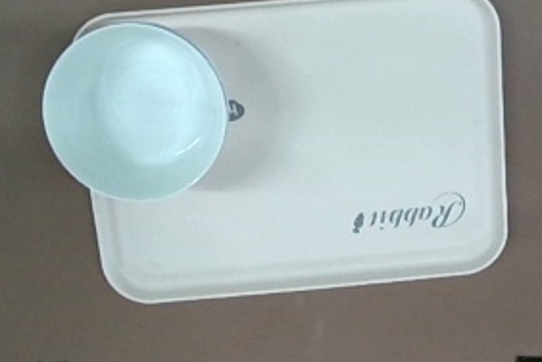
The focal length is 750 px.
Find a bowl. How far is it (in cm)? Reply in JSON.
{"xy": [131, 110], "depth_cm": 52.7}
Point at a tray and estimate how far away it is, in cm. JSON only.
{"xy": [358, 122], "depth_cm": 55.0}
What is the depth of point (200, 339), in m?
0.582
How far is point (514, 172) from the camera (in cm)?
56.5
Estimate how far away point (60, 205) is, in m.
0.556
